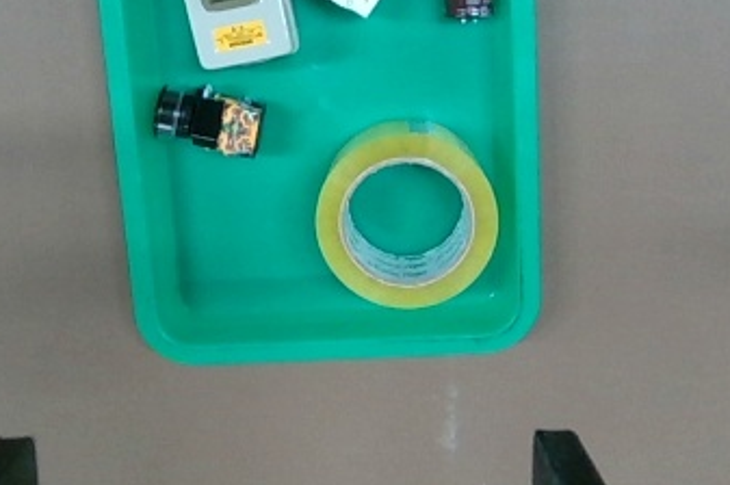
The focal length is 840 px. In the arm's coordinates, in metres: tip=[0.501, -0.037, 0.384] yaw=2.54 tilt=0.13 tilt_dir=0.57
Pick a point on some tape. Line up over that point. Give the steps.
Tape: pixel (406, 213)
Where the gripper would land: (357, 104)
Error right in the image ≈ 0.032 m
Error up in the image ≈ -0.073 m
Image right, in the arm's axes = (cos(yaw), sin(yaw)) = (cos(2.54), sin(2.54)) = (-0.824, 0.566)
Image up, in the arm's axes = (-sin(yaw), cos(yaw)) = (-0.566, -0.824)
Move = error right · image right + error up · image up = 0.032 · (-0.824, 0.566) + (-0.073) · (-0.566, -0.824) = (0.015, 0.078) m
Target = tip + move = (0.501, -0.037) + (0.015, 0.078) = (0.516, 0.041) m
Length of the move = √(0.015² + 0.078²) = 0.079 m
Lined up to begin with (within 0.02 m)? 0.079 ≥ 0.02, so no
